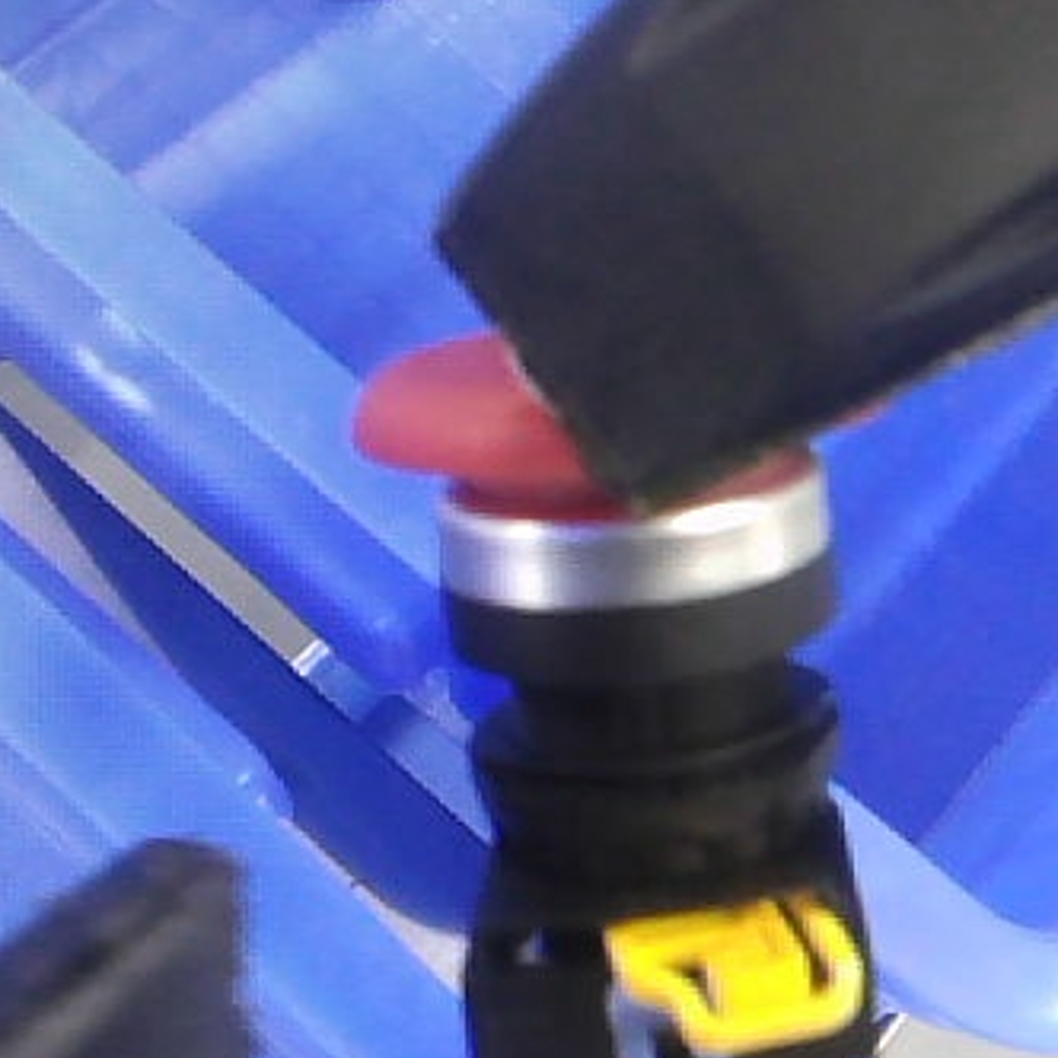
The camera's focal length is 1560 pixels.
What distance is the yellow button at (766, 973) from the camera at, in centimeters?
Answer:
Estimated at 10.8 centimeters.
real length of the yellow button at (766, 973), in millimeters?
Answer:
Roughly 16 millimeters at its longest.
